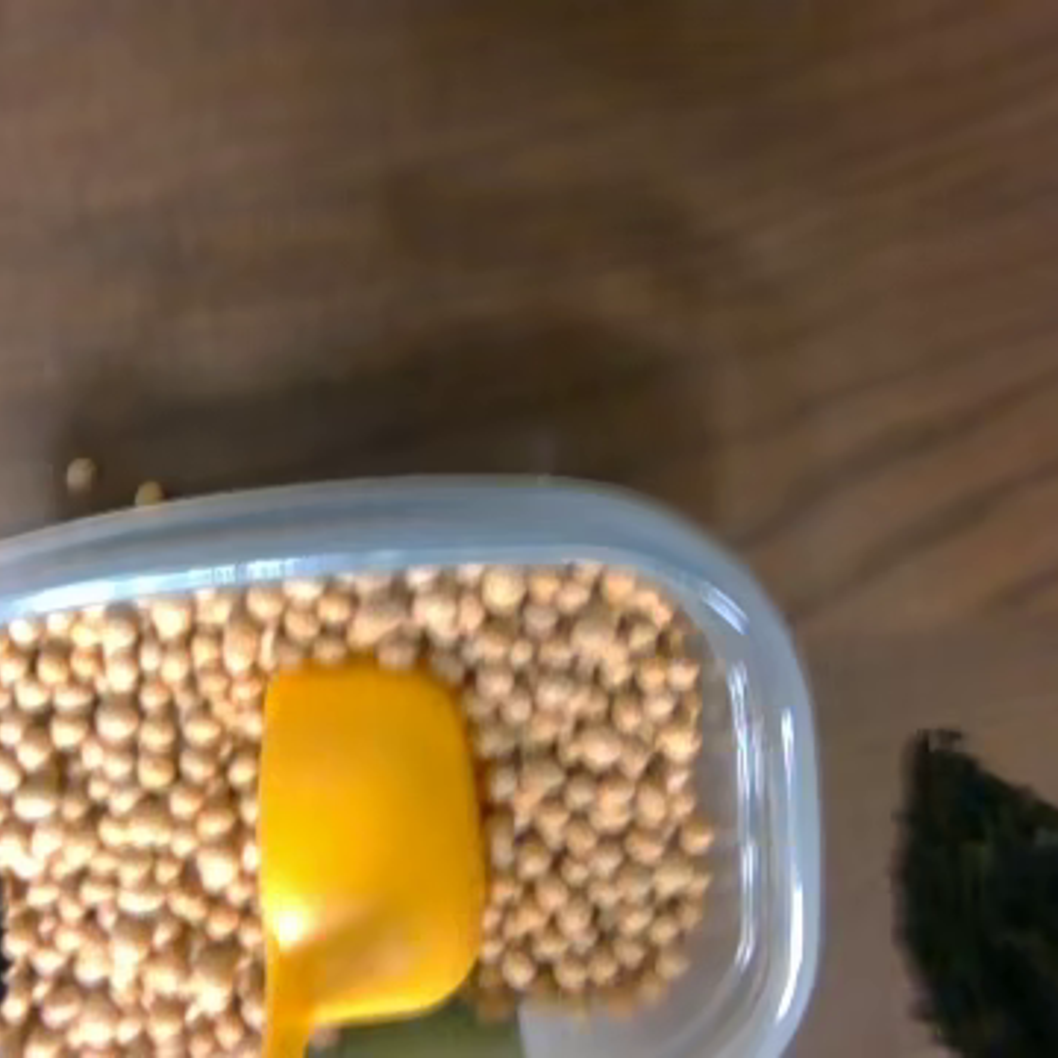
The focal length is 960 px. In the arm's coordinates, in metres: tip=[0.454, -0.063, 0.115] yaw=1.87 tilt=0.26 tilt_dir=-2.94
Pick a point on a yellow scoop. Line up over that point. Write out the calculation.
Yellow scoop: at (371, 883)
Where the gripper would land: (403, 663)
Error right in the picture ≈ -0.006 m
Error up in the picture ≈ -0.033 m
Picture right, in the arm's axes = (cos(yaw), sin(yaw)) = (cos(1.87), sin(1.87)) = (-0.295, 0.956)
Picture up, in the arm's axes = (-sin(yaw), cos(yaw)) = (-0.956, -0.295)
Move = error right × picture right + error up × picture up = -0.006 × (-0.295, 0.956) + (-0.033) × (-0.956, -0.295) = (0.033, 0.004) m
New position = tip + move = (0.454, -0.063) + (0.033, 0.004) = (0.487, -0.059) m
Distance to move = √(0.033² + 0.004²) = 0.033 m
Already lined up (within 0.02 m)? 0.033 ≥ 0.02, so no
